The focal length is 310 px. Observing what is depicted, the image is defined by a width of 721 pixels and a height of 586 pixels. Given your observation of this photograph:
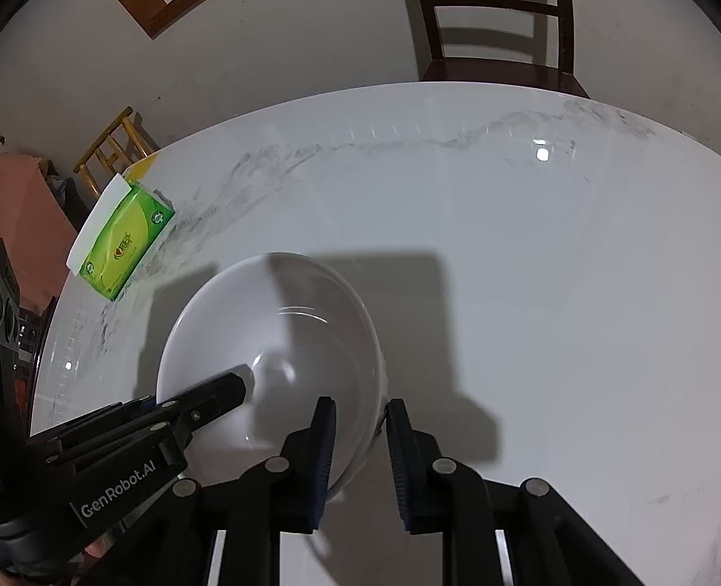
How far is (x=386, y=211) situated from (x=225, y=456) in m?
0.18

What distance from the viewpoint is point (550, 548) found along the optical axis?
0.04 m

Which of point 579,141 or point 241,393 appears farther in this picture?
point 579,141

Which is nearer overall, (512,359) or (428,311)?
(512,359)

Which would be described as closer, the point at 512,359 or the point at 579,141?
the point at 512,359

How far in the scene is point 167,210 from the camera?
300 mm

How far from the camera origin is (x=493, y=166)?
0.649 ft

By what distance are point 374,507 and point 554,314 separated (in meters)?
0.14

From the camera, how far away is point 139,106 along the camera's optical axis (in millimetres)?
880

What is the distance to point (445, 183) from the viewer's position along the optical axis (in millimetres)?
203

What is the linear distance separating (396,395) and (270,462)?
0.299ft

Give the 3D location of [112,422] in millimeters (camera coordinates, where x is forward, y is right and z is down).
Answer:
(113, -133, 65)

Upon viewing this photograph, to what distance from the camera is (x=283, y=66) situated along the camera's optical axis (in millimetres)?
757

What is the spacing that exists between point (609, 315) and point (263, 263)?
0.19 meters

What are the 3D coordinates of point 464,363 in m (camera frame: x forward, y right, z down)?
(0.149, 0.054, 0.035)

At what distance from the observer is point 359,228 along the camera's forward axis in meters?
0.21

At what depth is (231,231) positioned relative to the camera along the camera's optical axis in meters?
0.25

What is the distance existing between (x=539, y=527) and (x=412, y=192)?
20.4cm

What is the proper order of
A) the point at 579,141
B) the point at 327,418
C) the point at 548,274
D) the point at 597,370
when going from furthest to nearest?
the point at 579,141 → the point at 548,274 → the point at 597,370 → the point at 327,418

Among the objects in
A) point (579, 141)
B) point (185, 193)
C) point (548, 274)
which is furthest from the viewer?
point (185, 193)

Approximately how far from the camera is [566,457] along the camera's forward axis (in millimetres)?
110

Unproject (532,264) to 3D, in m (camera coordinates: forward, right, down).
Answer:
(0.159, 0.100, -0.019)

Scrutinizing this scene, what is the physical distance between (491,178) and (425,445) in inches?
7.25
